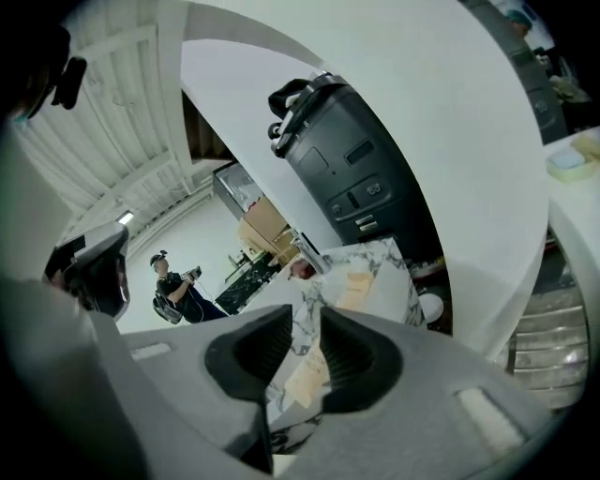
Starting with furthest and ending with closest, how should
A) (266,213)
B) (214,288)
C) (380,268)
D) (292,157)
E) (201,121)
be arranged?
(214,288) → (201,121) → (266,213) → (292,157) → (380,268)

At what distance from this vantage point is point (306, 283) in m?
0.522

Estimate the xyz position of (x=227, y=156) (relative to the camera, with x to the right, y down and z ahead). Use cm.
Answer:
(-139.1, -150.3, 222.4)

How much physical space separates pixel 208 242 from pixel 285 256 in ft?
9.110

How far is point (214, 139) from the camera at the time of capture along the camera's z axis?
1813 mm

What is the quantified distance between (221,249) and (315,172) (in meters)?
3.123

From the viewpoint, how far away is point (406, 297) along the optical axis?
290 millimetres

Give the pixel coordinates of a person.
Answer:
(173, 287)

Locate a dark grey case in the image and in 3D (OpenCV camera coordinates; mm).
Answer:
(357,159), at (225, -322, 523)

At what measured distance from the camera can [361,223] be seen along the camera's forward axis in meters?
0.704

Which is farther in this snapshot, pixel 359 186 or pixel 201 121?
pixel 201 121

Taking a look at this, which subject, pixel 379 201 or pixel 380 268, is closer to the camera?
pixel 380 268

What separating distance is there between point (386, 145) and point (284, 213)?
72.1cm

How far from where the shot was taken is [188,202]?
2648 mm

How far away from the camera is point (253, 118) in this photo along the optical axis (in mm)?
921

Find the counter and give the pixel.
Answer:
(384, 273)

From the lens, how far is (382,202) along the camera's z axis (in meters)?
0.564

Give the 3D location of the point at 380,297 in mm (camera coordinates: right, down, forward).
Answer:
(142, 110, 231)

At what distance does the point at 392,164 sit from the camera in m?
0.455

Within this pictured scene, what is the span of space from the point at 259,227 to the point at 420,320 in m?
0.982
